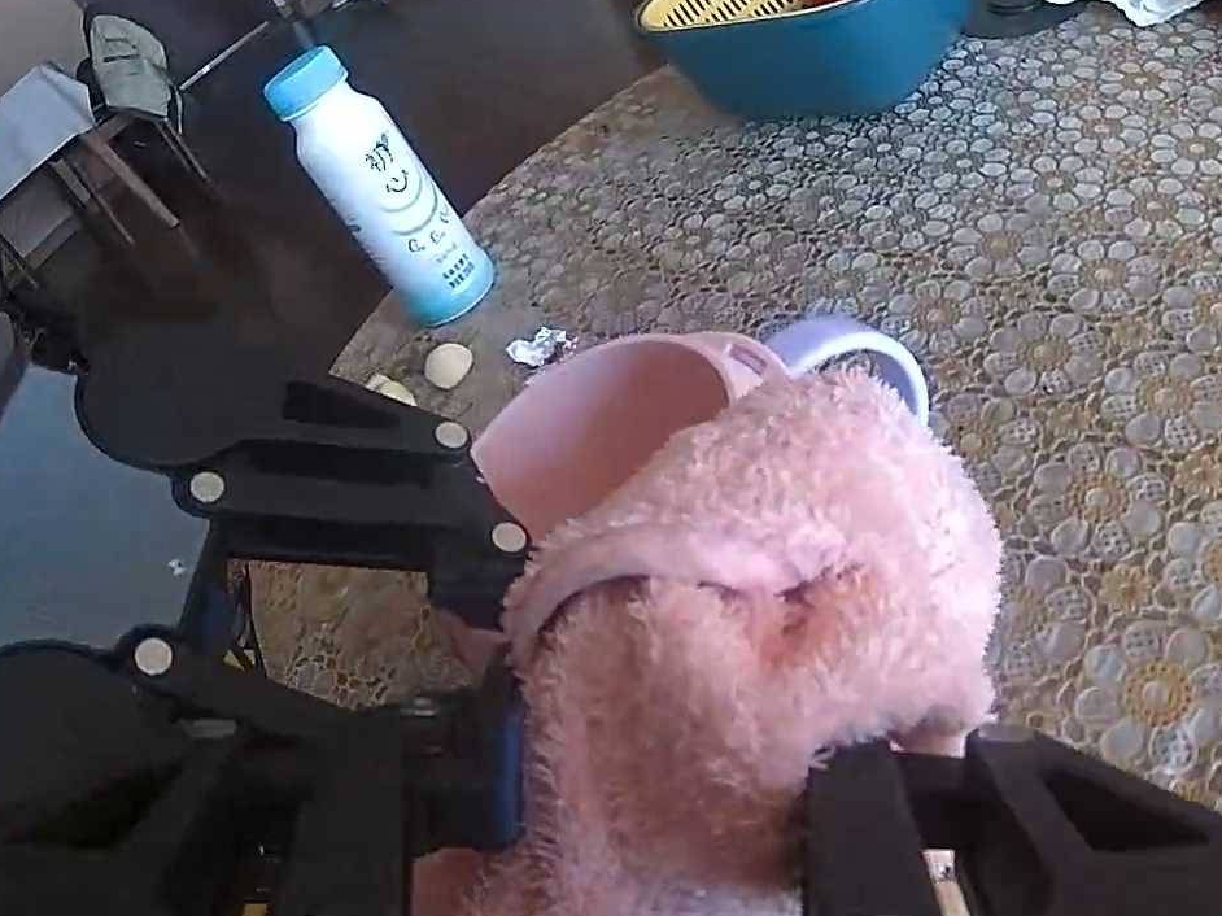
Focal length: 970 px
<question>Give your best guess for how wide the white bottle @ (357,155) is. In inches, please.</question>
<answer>1.9 inches.</answer>
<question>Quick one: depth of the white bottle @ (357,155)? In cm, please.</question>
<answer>44.3 centimetres.</answer>
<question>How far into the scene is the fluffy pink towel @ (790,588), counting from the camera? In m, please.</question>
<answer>0.099 metres.</answer>
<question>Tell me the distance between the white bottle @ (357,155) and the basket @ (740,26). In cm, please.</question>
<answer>19.1 centimetres.</answer>
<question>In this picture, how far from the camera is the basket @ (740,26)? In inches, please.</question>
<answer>16.4 inches.</answer>
